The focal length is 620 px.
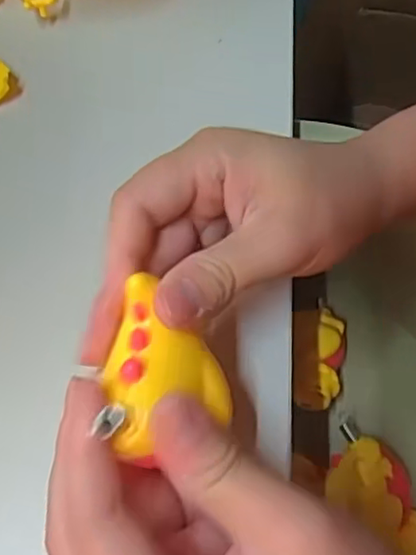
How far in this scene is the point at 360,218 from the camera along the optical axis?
24.7 centimetres

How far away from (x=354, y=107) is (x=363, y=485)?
0.934 metres

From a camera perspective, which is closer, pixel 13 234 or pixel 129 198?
pixel 129 198

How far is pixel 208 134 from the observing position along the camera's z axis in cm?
24.1

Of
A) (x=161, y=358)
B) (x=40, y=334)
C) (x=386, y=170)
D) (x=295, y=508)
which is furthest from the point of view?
(x=40, y=334)

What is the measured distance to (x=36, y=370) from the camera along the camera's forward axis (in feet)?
0.941

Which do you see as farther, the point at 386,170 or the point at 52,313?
the point at 52,313

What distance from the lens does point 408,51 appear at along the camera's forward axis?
1.019m

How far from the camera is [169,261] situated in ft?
0.795

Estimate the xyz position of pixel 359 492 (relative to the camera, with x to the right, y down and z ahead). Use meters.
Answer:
(0.084, 0.117, 0.362)

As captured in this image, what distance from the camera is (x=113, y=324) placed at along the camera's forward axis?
0.726ft

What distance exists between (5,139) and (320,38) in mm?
822

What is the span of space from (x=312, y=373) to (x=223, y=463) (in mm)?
198

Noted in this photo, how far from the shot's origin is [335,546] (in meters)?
0.191

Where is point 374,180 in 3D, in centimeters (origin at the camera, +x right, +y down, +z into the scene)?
(7.0, -4.1, 25.6)

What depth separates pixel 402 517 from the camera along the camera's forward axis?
36.2 centimetres

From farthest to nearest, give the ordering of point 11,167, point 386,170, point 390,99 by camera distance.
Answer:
point 390,99 > point 11,167 > point 386,170

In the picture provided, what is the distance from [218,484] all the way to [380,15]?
0.938 metres

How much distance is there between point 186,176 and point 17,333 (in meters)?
0.116

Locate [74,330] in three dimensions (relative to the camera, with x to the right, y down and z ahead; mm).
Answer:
(-61, 23, 293)

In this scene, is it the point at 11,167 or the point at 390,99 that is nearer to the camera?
the point at 11,167

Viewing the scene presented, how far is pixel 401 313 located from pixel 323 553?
0.257m

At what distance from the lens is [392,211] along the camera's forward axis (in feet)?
0.854
